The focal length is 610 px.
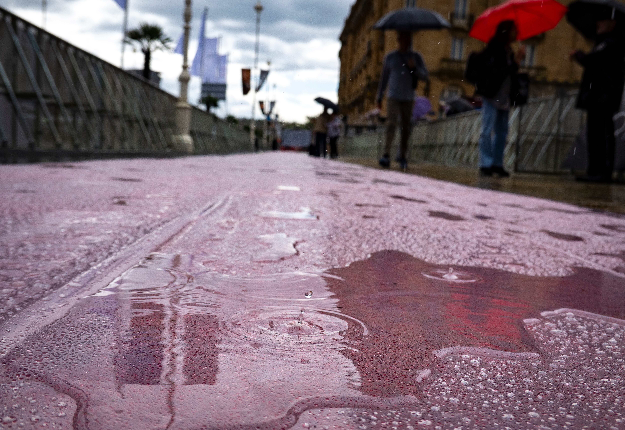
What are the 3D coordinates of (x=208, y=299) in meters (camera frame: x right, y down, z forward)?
(-0.19, 0.16, 1.12)

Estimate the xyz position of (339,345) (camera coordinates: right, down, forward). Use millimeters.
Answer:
(40, 190, 880)

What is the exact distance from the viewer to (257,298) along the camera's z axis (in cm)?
114

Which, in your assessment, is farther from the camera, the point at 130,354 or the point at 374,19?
the point at 374,19

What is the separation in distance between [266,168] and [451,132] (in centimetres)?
754

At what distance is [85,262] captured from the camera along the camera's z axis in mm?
1429

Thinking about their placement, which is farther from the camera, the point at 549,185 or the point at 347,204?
the point at 549,185

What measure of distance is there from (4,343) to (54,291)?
319 mm

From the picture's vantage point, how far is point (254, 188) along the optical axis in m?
4.11

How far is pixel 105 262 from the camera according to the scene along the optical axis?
1.43 m

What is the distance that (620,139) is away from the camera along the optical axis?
7.63m

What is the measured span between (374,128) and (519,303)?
27.8 meters

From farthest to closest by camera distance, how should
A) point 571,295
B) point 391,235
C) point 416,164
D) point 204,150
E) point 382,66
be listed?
1. point 204,150
2. point 416,164
3. point 382,66
4. point 391,235
5. point 571,295

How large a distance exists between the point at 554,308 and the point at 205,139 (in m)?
22.4

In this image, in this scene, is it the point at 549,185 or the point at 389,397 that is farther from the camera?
the point at 549,185

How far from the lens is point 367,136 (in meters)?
28.5

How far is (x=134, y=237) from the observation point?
5.96 ft

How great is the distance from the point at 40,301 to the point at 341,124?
59.3 ft

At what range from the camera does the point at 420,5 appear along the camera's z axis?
36.0ft

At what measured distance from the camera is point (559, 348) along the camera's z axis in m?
0.92

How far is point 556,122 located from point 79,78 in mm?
7954

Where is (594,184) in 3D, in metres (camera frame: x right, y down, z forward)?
(3.14, -0.34, 6.74)

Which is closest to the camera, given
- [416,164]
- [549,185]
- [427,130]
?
[549,185]
